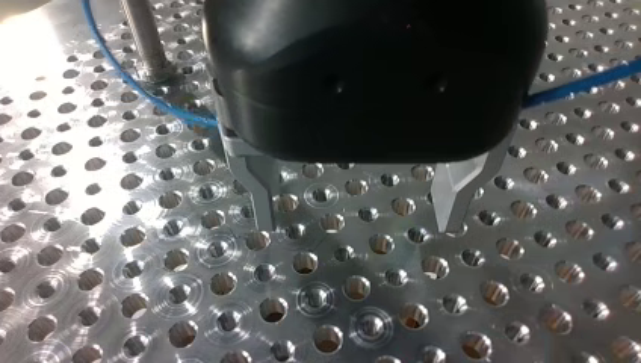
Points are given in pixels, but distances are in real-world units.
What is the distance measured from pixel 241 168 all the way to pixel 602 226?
0.132m

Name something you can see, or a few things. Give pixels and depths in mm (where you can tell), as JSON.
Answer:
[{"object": "upright post", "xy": [144, 38], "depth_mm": 210}, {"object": "blue cable", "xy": [144, 89]}]

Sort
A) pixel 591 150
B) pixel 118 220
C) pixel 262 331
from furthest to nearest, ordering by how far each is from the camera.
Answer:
pixel 591 150, pixel 118 220, pixel 262 331

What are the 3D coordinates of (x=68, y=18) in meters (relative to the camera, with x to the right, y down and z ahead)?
(-0.150, -0.104, 0.270)

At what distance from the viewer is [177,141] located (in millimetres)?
201

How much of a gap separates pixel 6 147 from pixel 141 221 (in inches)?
3.17

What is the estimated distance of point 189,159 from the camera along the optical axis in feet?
0.636

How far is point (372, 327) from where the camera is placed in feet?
0.475

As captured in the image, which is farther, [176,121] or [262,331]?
[176,121]

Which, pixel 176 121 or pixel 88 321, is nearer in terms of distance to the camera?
pixel 88 321

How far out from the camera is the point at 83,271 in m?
0.159

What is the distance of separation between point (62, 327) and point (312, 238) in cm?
8.5

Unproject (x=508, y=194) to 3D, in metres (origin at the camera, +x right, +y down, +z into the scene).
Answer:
(0.071, -0.001, 0.180)

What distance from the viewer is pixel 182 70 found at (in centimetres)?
23.5

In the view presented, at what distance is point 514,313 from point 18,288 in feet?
0.538

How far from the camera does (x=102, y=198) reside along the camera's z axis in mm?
180

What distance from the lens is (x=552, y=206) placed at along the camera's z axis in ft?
0.592

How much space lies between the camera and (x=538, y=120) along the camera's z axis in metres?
0.207
